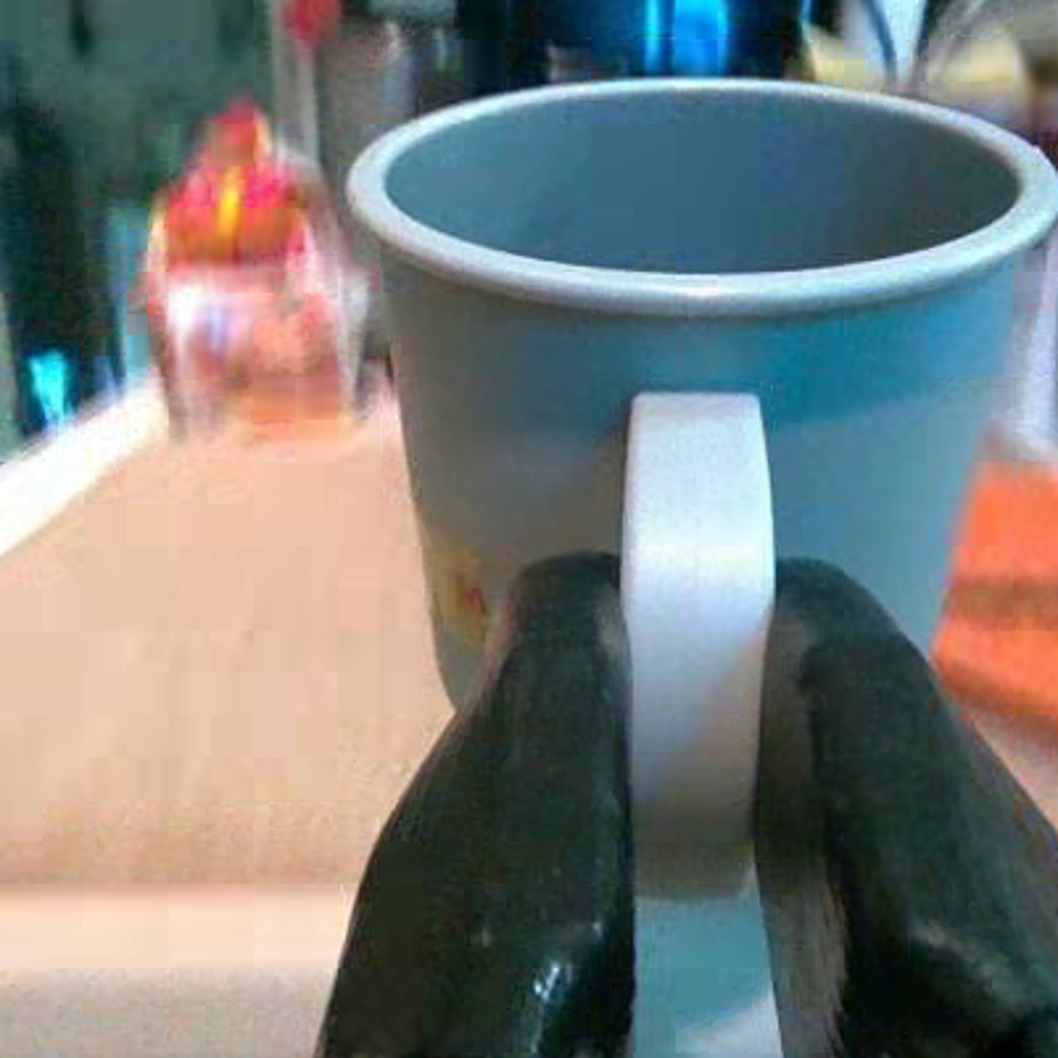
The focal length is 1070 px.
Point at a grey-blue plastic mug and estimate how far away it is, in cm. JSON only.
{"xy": [700, 312], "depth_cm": 9.7}
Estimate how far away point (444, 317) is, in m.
0.110
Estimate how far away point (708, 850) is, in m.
0.086
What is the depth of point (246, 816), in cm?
20.1
